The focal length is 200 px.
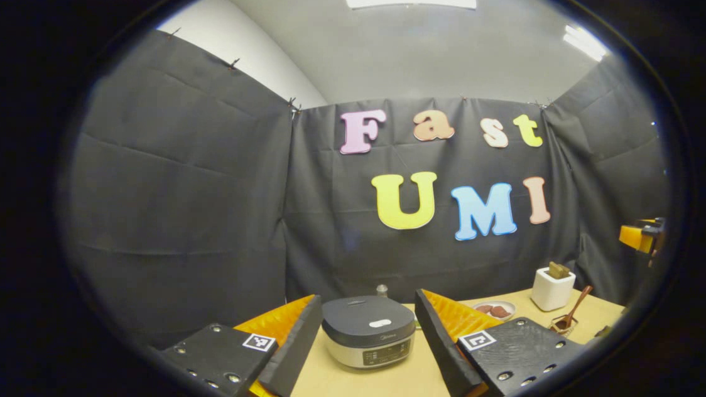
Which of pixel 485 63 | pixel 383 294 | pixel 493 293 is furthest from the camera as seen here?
pixel 485 63

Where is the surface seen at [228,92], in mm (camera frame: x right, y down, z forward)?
(-742, -686, 836)

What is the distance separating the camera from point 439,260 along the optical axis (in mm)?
910

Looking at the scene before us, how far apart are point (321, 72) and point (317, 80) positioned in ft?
0.82

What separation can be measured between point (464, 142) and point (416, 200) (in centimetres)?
51.6

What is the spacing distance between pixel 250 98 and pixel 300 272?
1.27 meters

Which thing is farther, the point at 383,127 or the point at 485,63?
the point at 485,63

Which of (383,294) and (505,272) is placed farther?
(505,272)

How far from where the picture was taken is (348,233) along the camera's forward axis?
105.5 cm

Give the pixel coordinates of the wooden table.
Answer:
[369, 391]

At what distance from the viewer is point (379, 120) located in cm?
120.6

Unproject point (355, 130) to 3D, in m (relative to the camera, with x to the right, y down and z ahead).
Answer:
(0.009, -0.502, 1.232)

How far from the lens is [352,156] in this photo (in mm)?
1182

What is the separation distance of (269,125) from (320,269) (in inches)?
42.75

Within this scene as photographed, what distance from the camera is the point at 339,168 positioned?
3.882 feet

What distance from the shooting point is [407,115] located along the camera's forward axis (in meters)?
1.18

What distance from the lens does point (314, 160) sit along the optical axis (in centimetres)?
125.3

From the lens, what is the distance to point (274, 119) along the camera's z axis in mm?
1248
